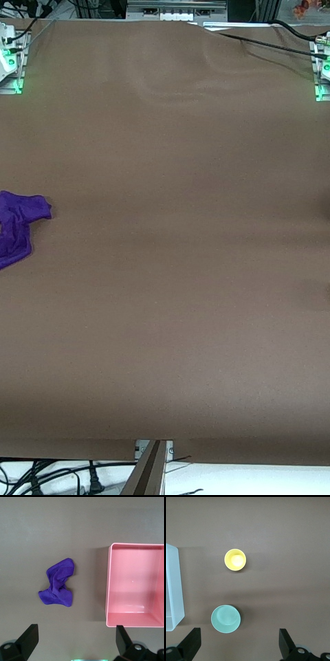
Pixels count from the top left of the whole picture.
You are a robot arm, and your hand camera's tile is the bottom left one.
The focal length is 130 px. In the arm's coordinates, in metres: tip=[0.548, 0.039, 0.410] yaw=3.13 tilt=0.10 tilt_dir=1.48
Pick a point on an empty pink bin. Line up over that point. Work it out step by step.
Empty pink bin: pixel (136, 625)
Going straight down, the gripper lands at: (84, 572)
Offset right in the image ≈ 0.204 m
Offset up in the image ≈ -0.202 m
Image right, in the arm's axes = (cos(yaw), sin(yaw)) = (cos(3.13), sin(3.13)) = (-1.000, 0.012)
Image up, in the arm's axes = (-sin(yaw), cos(yaw)) = (-0.012, -1.000)
Move = offset right * image right + offset up * image up = 0.204 * (-1.000, 0.012) + (-0.202) * (-0.012, -1.000) = (-0.202, 0.204) m
Goal = tip + move = (0.548, 0.039) + (-0.202, 0.204) = (0.346, 0.243) m
Length of the move = sqrt((-0.202)^2 + 0.204^2) = 0.287 m
Already lined up (within 0.02 m)? 0.287 >= 0.02, so no
